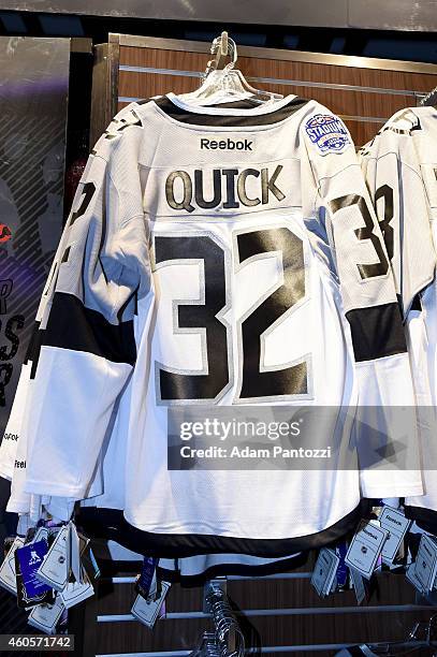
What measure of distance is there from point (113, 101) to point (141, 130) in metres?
0.38

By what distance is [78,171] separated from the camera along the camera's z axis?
6.10 ft

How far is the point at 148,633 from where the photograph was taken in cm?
164

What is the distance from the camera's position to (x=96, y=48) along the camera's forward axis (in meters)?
1.63

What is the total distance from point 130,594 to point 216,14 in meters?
1.88

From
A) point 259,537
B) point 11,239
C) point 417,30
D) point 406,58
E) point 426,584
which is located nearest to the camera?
point 259,537

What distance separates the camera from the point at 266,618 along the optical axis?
167 centimetres

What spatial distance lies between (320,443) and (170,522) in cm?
32

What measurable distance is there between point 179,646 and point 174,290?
1.02 m

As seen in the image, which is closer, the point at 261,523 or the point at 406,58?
the point at 261,523

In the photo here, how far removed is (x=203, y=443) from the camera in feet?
3.82

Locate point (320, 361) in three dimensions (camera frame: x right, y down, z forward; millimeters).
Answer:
(199, 64, 1186)

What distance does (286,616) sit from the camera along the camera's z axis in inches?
66.1

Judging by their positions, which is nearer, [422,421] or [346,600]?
[422,421]

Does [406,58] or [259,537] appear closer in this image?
[259,537]

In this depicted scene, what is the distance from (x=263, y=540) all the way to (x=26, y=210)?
1.03 metres

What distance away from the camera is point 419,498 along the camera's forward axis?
116 cm

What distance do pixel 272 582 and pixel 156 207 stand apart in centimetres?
108

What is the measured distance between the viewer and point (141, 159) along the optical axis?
1268 millimetres

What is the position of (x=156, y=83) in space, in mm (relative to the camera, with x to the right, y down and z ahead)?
(-168, -662, 1637)

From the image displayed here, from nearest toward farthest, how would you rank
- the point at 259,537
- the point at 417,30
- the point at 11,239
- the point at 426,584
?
the point at 259,537
the point at 426,584
the point at 11,239
the point at 417,30

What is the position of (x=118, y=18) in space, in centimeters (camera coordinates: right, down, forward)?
(-36, -112, 219)

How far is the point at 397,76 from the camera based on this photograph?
1.76m
